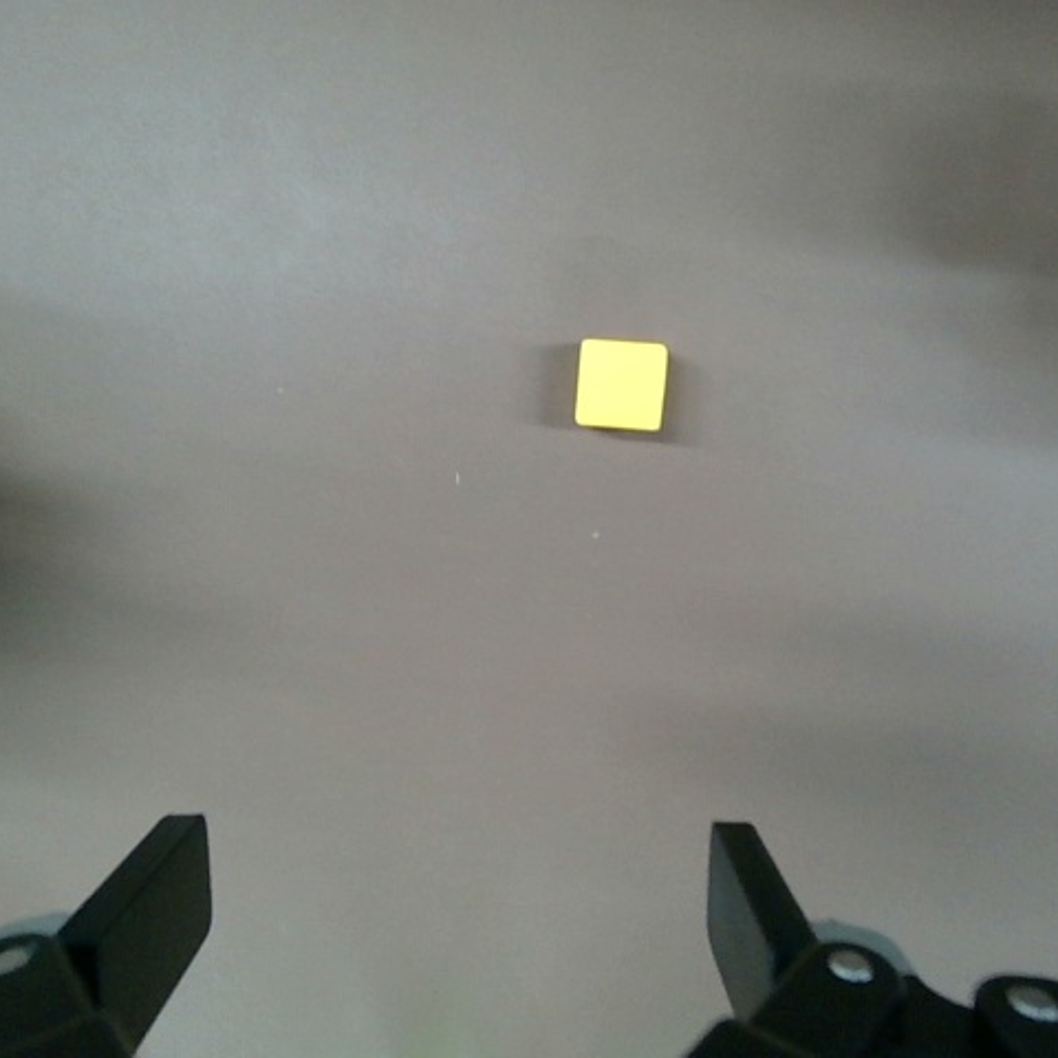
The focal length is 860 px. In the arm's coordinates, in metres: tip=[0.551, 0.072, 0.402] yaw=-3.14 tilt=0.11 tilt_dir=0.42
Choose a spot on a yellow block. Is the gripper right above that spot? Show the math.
Yellow block: at (618, 373)
Going straight down, the gripper lands at: (560, 525)
Error right in the image ≈ 0.036 m
Error up in the image ≈ 0.098 m
Image right, in the arm's axes = (cos(yaw), sin(yaw)) = (cos(-3.14), sin(-3.14)) = (-1.000, -0.002)
Image up, in the arm's axes = (-sin(yaw), cos(yaw)) = (0.002, -1.000)
Move = error right · image right + error up · image up = 0.036 · (-1.000, -0.002) + 0.098 · (0.002, -1.000) = (-0.036, -0.098) m
New position = tip + move = (0.551, 0.072) + (-0.036, -0.098) = (0.515, -0.026) m
Length of the move = √((-0.036)² + (-0.098)²) = 0.104 m
Lined up (within 0.02 m)? 0.104 ≥ 0.02, so no
